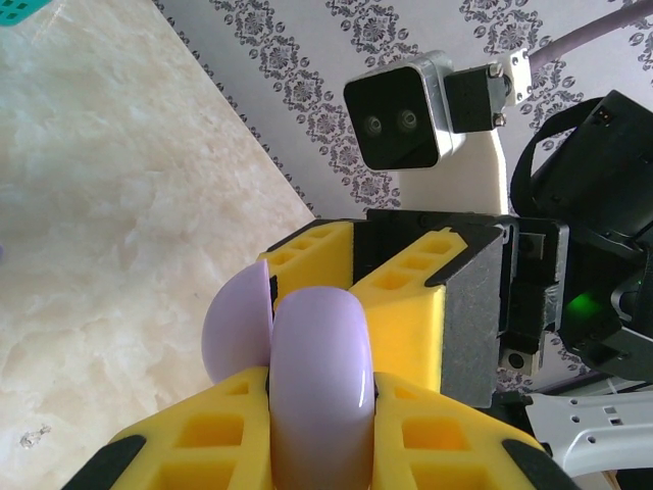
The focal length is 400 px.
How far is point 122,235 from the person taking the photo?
12.05 inches

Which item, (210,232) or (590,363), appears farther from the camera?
(210,232)

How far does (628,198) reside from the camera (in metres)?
0.182

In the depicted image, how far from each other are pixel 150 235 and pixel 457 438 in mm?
308

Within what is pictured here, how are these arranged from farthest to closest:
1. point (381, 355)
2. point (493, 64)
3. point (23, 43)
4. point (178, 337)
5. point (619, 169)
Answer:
point (23, 43)
point (178, 337)
point (619, 169)
point (493, 64)
point (381, 355)

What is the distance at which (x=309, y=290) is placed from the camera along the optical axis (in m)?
0.085

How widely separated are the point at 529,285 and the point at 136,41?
0.484 m

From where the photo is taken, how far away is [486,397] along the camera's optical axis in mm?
134

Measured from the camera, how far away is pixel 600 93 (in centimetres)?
50.7

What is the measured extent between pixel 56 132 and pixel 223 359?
30.1 cm

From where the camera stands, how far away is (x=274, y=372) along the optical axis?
0.240 feet

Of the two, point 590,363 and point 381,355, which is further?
point 590,363

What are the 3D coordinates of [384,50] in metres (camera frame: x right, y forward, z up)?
(0.090, 0.555, 0.275)

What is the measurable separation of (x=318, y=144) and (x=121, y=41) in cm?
30.0

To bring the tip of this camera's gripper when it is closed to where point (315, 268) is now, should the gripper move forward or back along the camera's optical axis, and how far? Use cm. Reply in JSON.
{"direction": "forward", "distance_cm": 6.6}

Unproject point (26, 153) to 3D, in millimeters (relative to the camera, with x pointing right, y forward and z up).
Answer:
(-204, 275, 66)

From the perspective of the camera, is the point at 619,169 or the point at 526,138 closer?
the point at 619,169

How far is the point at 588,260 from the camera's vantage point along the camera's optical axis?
219mm

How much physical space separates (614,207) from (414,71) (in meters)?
0.119

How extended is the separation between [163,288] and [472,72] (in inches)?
10.29

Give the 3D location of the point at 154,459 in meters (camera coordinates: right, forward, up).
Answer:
(-0.025, 0.061, -0.032)

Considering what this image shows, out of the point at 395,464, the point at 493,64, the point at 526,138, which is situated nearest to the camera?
the point at 395,464

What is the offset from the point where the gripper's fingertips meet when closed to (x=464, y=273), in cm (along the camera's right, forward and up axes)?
(4.1, 2.3, 2.7)

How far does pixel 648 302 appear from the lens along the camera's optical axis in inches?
8.16

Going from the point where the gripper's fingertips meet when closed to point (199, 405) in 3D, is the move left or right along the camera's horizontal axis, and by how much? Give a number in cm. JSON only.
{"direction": "left", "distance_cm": 2.3}

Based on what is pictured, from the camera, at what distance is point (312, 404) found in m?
0.068

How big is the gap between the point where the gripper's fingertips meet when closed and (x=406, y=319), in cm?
3.1
